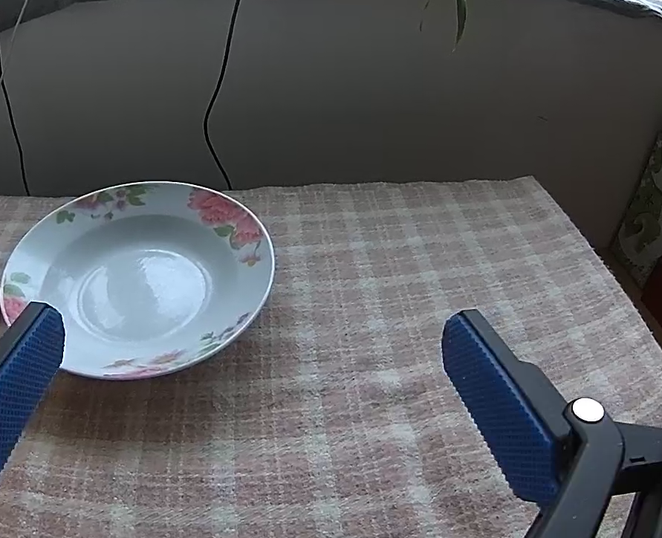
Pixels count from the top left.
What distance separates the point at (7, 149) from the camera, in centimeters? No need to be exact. Its depth is about 43cm.
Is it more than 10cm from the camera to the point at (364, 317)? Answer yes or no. Yes.
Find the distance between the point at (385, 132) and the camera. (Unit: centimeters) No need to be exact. It's about 51cm away.
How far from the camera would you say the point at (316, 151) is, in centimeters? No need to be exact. I'd say 51cm.
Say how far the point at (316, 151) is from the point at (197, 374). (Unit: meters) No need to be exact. Somewhere around 0.33m.
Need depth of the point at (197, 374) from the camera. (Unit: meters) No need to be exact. Depth: 0.25m.
